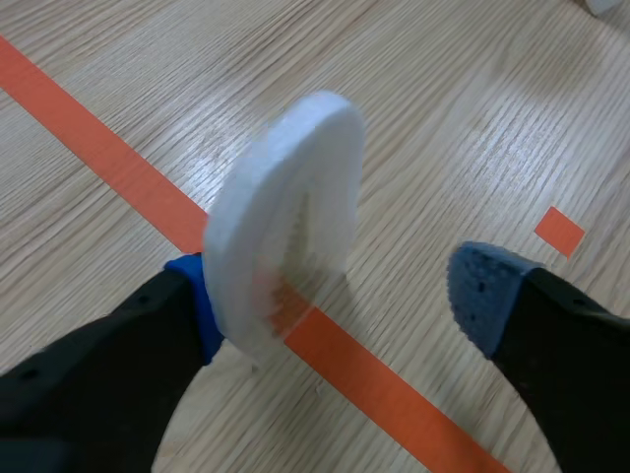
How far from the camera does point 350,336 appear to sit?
0.541 ft

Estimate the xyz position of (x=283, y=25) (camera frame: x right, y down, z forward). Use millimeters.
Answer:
(-19, -124, 219)

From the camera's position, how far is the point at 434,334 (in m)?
0.167

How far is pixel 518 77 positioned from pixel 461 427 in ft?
0.615

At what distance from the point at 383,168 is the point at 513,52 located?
0.373 ft

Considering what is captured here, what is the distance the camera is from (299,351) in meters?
0.162

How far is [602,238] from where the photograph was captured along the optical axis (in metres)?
0.187

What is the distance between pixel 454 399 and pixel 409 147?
0.120m

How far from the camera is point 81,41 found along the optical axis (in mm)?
207

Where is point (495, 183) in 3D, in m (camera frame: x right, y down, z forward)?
(0.089, -0.030, 0.194)

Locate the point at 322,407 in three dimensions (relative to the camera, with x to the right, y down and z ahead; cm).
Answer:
(0.2, 6.6, 15.5)

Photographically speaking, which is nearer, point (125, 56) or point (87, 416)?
point (87, 416)

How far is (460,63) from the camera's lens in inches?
8.56

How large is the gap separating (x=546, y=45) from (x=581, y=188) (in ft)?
0.308

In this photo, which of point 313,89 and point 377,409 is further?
point 313,89

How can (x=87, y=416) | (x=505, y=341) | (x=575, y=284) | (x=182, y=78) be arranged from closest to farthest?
(x=87, y=416), (x=505, y=341), (x=575, y=284), (x=182, y=78)

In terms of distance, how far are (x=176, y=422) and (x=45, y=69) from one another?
18.9 centimetres

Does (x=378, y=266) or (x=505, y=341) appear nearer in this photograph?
(x=505, y=341)

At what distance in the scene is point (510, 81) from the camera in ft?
0.706

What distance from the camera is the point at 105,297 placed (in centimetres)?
16.4

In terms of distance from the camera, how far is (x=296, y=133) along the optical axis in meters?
0.084

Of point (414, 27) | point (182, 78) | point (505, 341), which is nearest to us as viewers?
point (505, 341)
